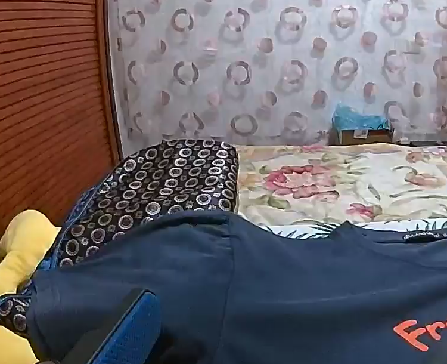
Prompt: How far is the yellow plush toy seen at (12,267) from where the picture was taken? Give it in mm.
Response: Approximately 509 millimetres.

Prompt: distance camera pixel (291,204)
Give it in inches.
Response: Around 43.1 inches.

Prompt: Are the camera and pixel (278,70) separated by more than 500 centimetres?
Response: no

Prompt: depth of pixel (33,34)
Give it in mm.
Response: Looks like 852 millimetres.

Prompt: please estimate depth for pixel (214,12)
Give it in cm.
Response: Roughly 205.3 centimetres.

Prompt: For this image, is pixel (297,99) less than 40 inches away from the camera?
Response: no

